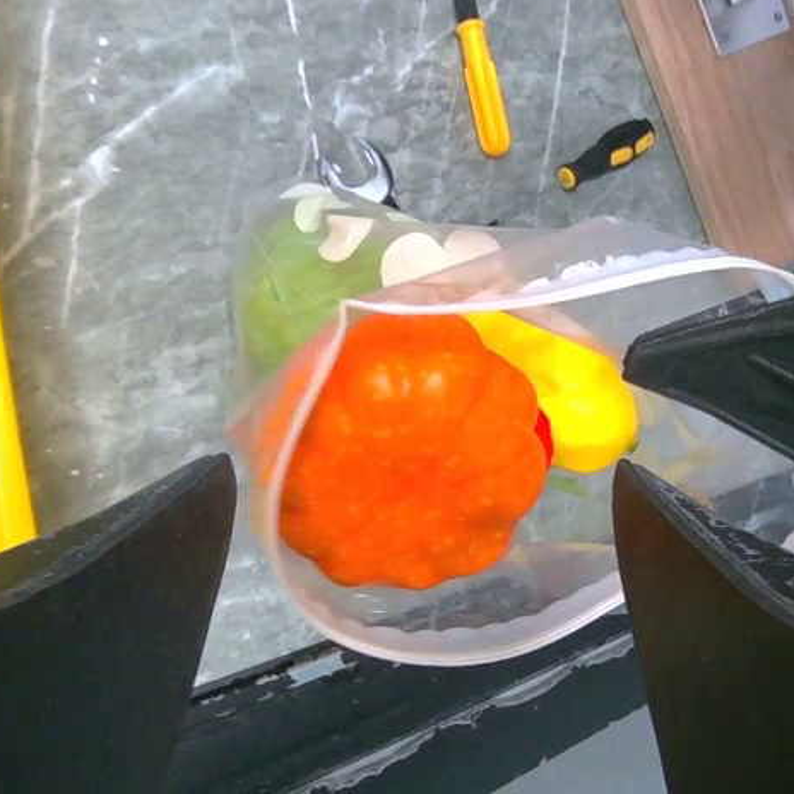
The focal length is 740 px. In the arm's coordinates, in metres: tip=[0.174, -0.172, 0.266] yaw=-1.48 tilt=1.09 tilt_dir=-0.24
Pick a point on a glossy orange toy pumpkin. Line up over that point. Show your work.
Glossy orange toy pumpkin: at (416, 464)
Spot straight below the gripper: (332, 472)
Error right in the picture ≈ 0.020 m
Error up in the picture ≈ 0.002 m
Picture right, in the arm's axes = (cos(yaw), sin(yaw)) = (cos(-1.48), sin(-1.48)) = (0.091, -0.996)
Picture up, in the arm's axes = (-sin(yaw), cos(yaw)) = (0.996, 0.091)
Move = error right × picture right + error up × picture up = 0.020 × (0.091, -0.996) + 0.002 × (0.996, 0.091) = (0.004, -0.020) m
New position = tip + move = (0.174, -0.172) + (0.004, -0.020) = (0.178, -0.192) m
Length of the move = √(0.004² + (-0.020)²) = 0.02040 m
Lined up before moving (within 0.02 m)? 0.02040 ≥ 0.02, so no
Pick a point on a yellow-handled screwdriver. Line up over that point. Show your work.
Yellow-handled screwdriver: at (483, 84)
Spot straight below the gripper: (332, 472)
Error right in the picture ≈ 0.166 m
Error up in the picture ≈ 0.235 m
Picture right, in the arm's axes = (cos(yaw), sin(yaw)) = (cos(-1.48), sin(-1.48)) = (0.091, -0.996)
Picture up, in the arm's axes = (-sin(yaw), cos(yaw)) = (0.996, 0.091)
Move = error right × picture right + error up × picture up = 0.166 × (0.091, -0.996) + 0.235 × (0.996, 0.091) = (0.249, -0.144) m
New position = tip + move = (0.174, -0.172) + (0.249, -0.144) = (0.423, -0.316) m
Length of the move = √(0.249² + (-0.144)²) = 0.288 m
Lined up before moving (within 0.02 m)? 0.288 ≥ 0.02, so no
